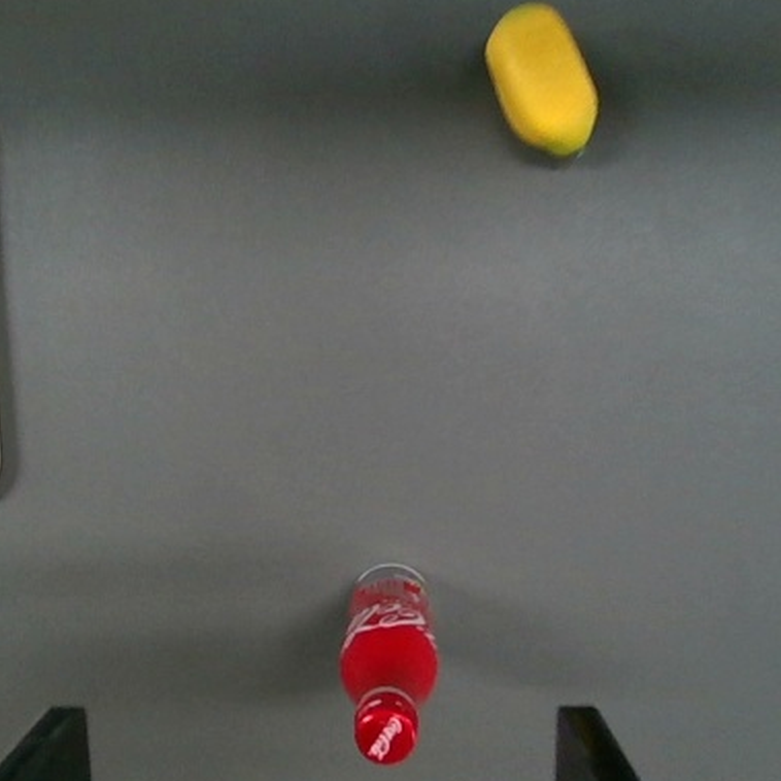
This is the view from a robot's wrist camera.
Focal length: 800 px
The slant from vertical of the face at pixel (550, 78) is 85 deg.
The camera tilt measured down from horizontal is 87 deg.
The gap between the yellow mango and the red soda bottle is 261 mm.
